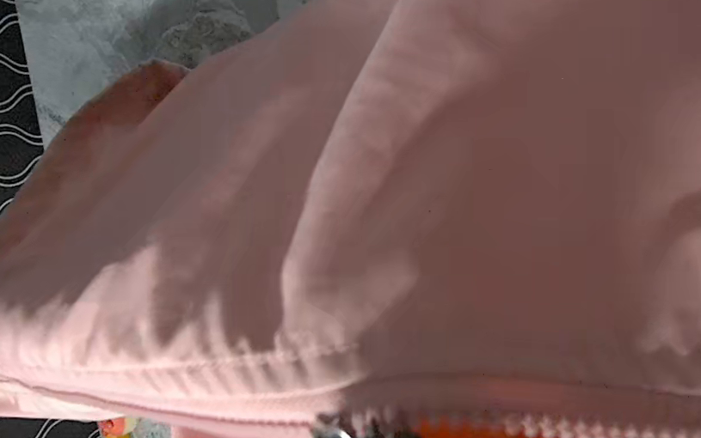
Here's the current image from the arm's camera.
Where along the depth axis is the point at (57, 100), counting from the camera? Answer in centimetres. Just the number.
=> 61.4
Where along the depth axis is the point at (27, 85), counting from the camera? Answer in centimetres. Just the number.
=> 72.1
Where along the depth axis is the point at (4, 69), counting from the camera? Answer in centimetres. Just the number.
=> 70.5
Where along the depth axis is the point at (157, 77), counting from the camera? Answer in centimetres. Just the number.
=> 39.7
